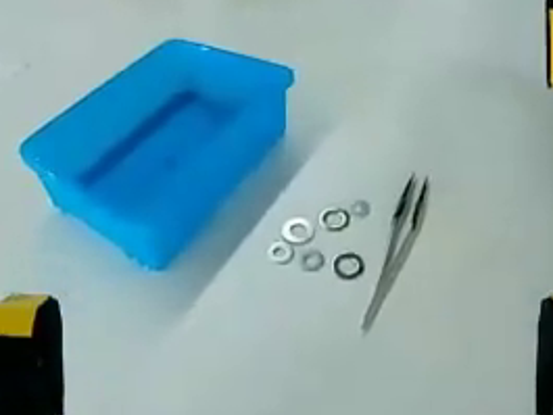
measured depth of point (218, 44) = 0.44 metres
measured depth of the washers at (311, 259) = 0.26 metres
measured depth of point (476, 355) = 0.21 metres
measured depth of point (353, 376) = 0.21 metres
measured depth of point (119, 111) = 0.32 metres
